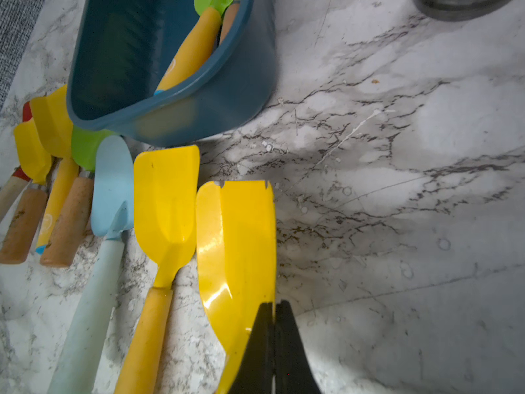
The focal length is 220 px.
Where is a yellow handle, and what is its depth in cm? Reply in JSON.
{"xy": [138, 374], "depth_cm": 14.4}
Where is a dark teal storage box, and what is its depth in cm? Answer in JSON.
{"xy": [132, 33], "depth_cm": 23.0}
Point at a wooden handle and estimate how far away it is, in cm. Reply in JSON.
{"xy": [66, 237], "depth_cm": 20.3}
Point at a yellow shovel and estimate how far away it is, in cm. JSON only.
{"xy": [164, 170], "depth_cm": 18.1}
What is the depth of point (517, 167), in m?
0.108
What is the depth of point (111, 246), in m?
0.195
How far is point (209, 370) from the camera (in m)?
0.149
